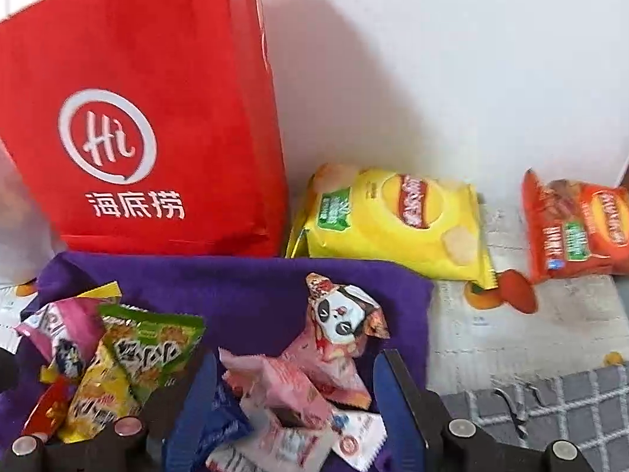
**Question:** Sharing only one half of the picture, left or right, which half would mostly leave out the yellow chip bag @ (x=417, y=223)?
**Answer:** Left.

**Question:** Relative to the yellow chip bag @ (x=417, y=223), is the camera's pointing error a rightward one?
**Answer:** No.

